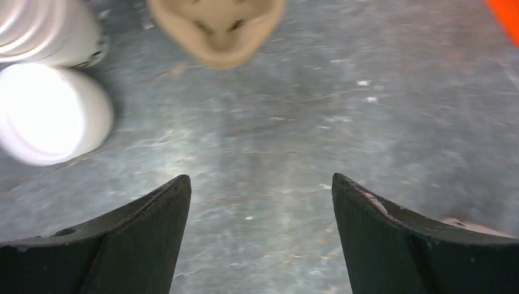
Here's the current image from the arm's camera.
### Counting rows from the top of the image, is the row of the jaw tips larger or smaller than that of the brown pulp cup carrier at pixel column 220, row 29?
larger

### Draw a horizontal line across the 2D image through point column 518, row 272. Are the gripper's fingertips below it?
no

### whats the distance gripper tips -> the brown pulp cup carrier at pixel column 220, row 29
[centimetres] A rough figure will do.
19 cm

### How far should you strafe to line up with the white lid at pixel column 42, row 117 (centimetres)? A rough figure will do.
left: 20 cm

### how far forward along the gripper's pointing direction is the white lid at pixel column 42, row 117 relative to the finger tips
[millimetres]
96 mm

